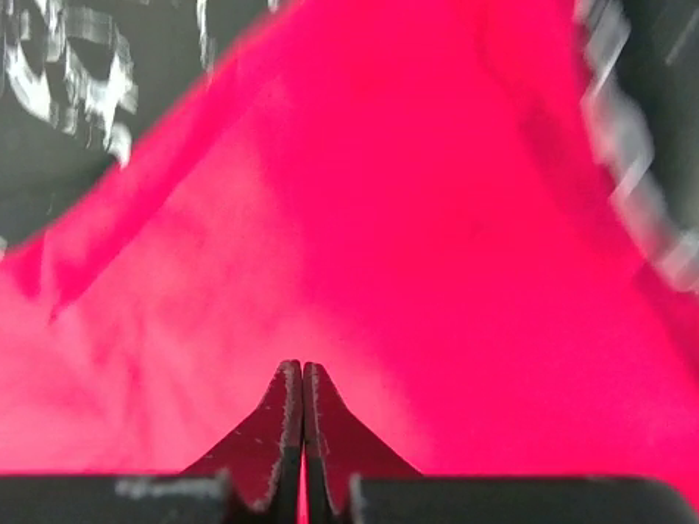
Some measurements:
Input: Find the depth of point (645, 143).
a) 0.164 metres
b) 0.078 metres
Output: a
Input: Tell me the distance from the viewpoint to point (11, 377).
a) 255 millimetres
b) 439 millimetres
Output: a
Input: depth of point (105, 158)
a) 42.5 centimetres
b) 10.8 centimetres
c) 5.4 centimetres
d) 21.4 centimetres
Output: d
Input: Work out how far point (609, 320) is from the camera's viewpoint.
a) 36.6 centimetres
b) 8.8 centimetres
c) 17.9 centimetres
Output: c
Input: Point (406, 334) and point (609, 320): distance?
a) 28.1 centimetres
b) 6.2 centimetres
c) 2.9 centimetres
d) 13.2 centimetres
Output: b
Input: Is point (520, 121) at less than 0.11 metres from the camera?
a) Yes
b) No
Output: b
